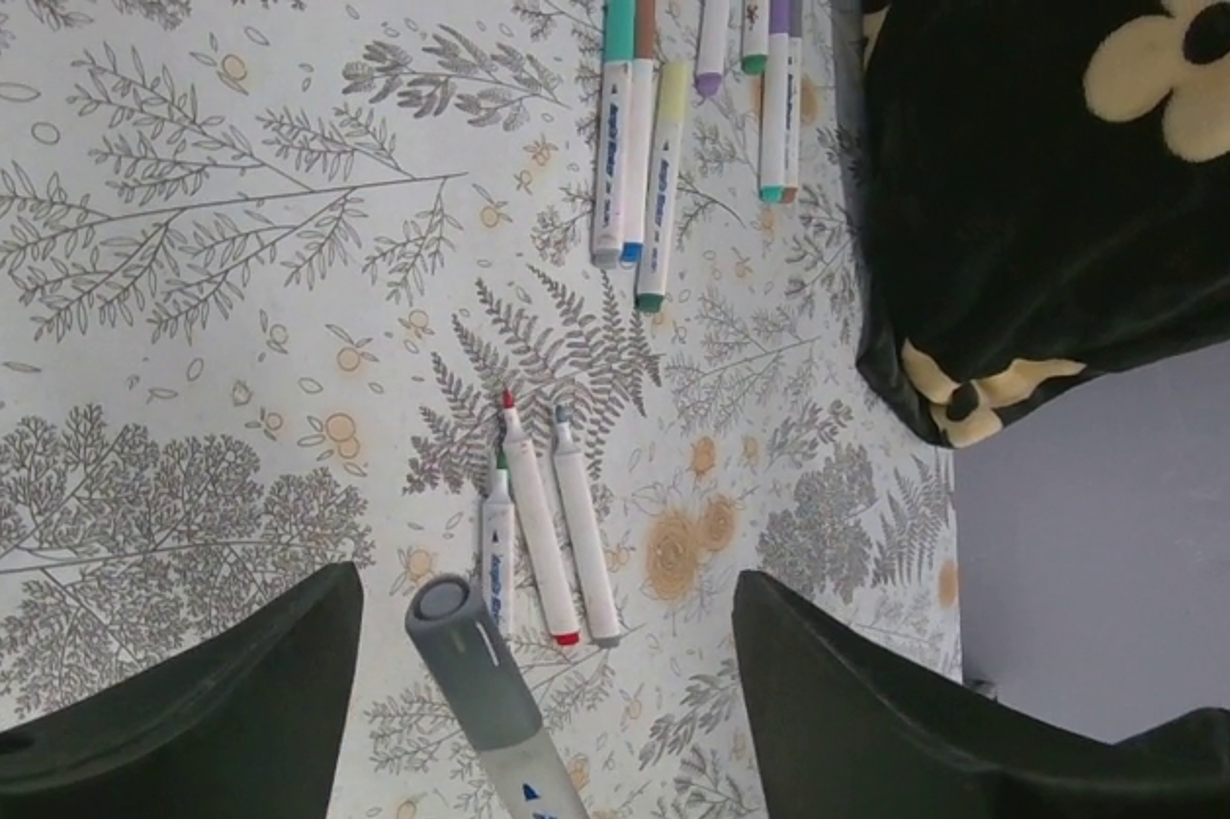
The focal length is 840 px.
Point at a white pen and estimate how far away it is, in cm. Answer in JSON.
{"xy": [568, 454], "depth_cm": 35.7}
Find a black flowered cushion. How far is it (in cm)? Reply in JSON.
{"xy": [1127, 167], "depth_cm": 43.4}
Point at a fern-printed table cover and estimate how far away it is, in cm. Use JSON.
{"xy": [159, 253], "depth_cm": 24.7}
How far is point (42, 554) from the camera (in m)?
0.227
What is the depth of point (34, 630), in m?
0.227
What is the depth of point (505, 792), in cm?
14.8
